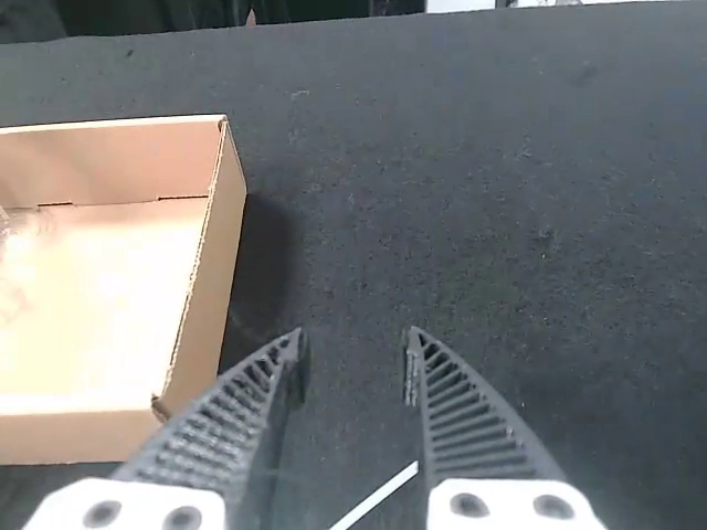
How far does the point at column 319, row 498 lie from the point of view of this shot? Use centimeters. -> Looks like 22.0 centimeters.
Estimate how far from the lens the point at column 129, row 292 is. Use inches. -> Roughly 11.6 inches from the viewpoint.
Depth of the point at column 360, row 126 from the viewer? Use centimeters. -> Looks like 36.9 centimeters.
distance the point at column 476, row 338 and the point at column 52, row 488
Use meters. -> Looks like 0.215 meters.
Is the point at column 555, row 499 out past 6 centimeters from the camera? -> yes
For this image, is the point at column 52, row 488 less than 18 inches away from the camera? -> yes
